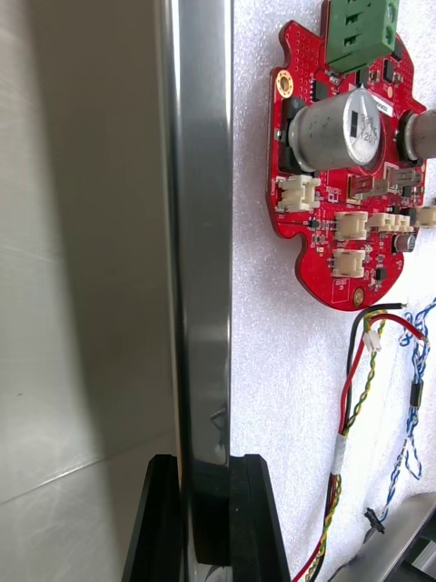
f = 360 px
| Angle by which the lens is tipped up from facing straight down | 42 deg |
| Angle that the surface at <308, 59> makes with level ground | 5 deg |
